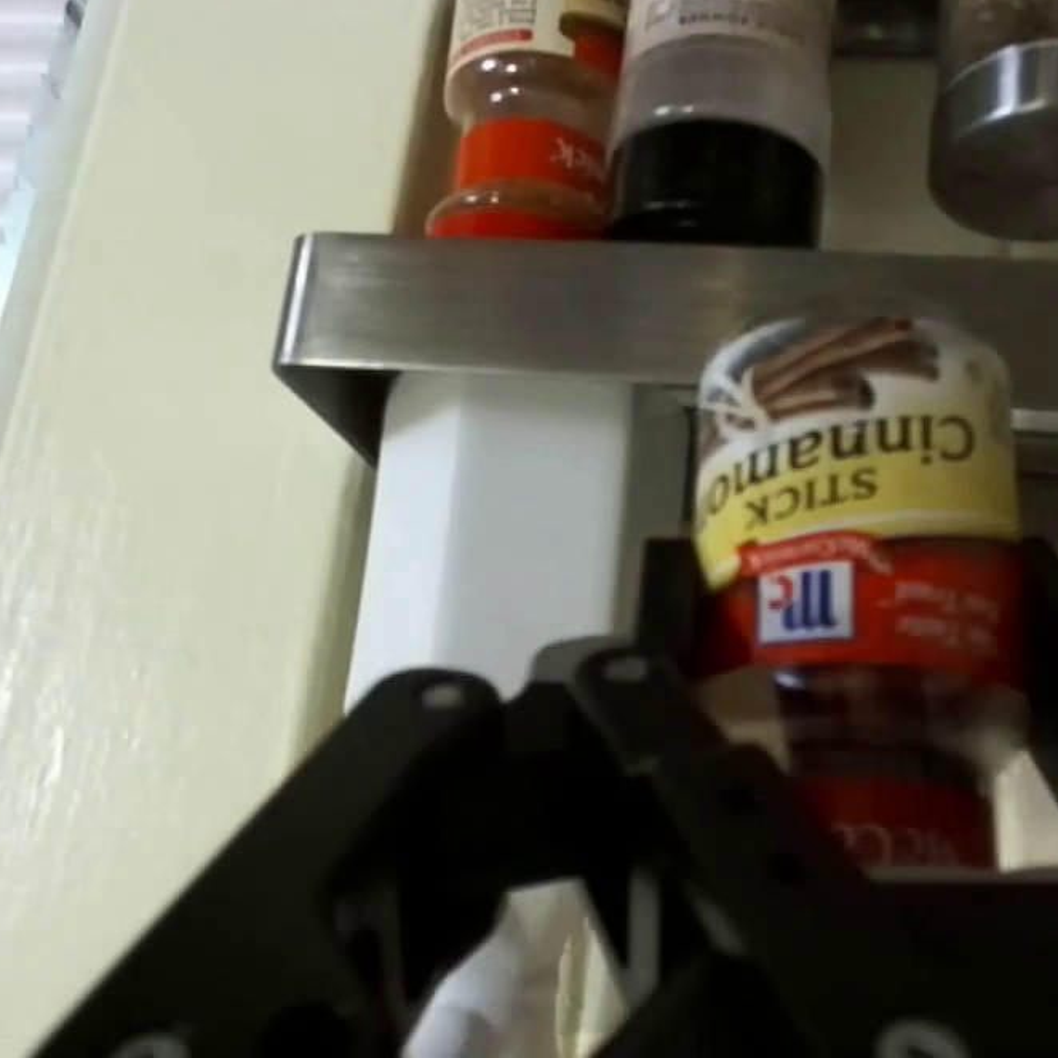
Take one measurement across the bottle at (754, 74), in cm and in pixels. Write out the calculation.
True span: about 4.0 cm
Edge pixels: (623, 65), (827, 79)
Span in pixels = sqrt((827 - 623)^2 + (79 - 65)^2) = 204 px
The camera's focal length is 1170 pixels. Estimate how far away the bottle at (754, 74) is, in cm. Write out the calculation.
Depth = focal length * true span / span in pixels = 1170 * 4.0 / 204 = 22.9 cm
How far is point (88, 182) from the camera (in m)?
0.284
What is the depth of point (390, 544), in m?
0.212
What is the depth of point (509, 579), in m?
0.200
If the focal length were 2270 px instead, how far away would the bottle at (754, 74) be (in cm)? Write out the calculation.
Depth = focal length * true span / span in pixels = 2270 * 4.0 / 204 = 44.5 cm
